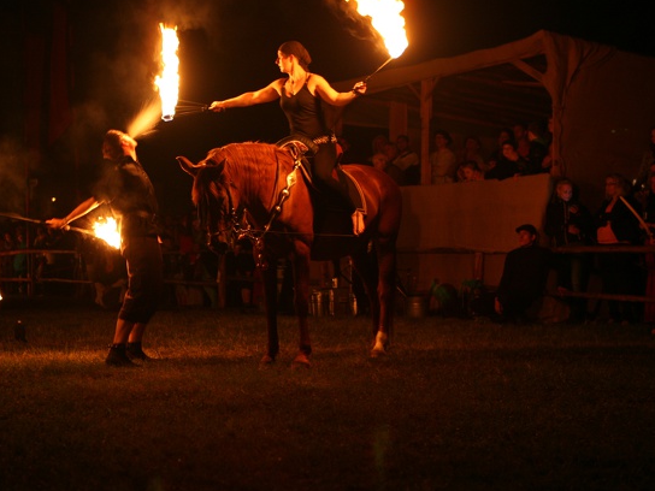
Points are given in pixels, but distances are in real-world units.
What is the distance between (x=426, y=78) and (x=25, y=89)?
11.6 m

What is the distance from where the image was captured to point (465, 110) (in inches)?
875

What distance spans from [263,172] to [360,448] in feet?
14.6

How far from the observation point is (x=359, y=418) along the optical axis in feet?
20.1

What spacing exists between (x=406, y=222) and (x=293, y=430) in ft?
43.0

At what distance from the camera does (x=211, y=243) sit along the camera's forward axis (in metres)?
9.26

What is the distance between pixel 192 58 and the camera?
24915mm

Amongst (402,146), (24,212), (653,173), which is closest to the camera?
(653,173)

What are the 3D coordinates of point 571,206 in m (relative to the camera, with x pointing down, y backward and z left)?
(-0.63, -15.12, -3.93)

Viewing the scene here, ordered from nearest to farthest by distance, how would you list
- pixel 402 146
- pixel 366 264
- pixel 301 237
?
pixel 301 237
pixel 366 264
pixel 402 146

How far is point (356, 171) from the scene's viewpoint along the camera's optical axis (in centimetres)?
1113

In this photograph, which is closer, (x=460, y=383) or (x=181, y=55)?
(x=460, y=383)

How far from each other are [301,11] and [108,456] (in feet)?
72.5

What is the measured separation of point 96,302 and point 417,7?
1379 cm

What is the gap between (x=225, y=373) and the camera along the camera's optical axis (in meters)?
8.16

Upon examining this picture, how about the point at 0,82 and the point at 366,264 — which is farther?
the point at 0,82

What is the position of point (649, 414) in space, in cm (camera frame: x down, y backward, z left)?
(115, -639, -219)

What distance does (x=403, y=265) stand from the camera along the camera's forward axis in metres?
18.8

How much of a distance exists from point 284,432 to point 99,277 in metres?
14.3

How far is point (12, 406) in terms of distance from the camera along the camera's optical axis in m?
6.47

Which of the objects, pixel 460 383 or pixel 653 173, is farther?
pixel 653 173

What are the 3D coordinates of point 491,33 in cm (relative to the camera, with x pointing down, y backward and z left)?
(-672, -2956, -519)

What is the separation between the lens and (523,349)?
34.1 feet
